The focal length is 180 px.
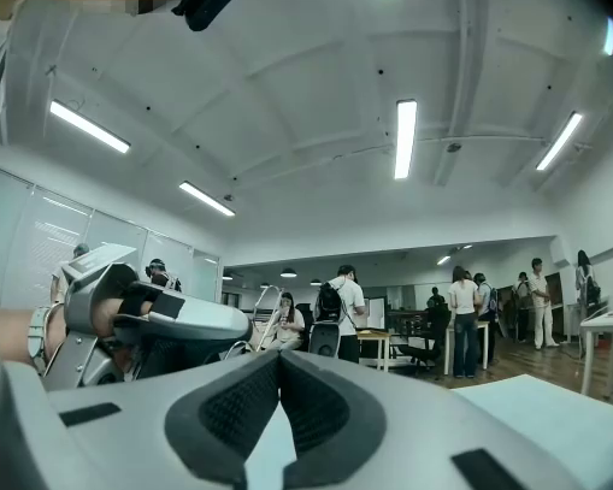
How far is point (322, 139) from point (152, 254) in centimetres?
408.3

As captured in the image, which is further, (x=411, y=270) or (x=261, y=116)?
(x=411, y=270)

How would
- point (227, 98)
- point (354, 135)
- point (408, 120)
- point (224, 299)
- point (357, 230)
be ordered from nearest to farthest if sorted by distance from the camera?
point (408, 120) < point (227, 98) < point (354, 135) < point (357, 230) < point (224, 299)

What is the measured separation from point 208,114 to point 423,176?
13.106 ft

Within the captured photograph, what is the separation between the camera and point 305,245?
4.063 metres

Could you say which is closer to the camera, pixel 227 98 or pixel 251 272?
pixel 227 98

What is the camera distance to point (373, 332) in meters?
2.053

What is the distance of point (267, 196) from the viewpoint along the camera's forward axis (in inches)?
173.22

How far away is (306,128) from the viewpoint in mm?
2827

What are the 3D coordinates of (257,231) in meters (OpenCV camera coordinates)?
(-1.305, -0.367, 4.729)

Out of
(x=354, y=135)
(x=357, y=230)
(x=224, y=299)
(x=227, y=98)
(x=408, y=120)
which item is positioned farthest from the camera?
(x=224, y=299)

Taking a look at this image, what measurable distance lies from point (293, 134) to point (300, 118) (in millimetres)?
319

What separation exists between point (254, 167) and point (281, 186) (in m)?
0.746

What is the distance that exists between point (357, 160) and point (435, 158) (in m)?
1.424

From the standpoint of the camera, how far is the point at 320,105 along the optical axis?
2.438 metres

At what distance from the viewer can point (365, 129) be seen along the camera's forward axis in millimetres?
2716

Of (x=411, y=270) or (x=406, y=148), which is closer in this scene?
(x=406, y=148)

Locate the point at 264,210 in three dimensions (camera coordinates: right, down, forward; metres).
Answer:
(-1.130, -0.966, 4.849)

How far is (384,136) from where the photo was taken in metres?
2.803

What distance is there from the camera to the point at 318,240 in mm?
3972

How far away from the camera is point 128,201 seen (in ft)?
8.762

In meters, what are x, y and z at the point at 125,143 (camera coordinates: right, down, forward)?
(-2.310, -1.443, 1.576)

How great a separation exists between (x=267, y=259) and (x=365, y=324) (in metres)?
2.766
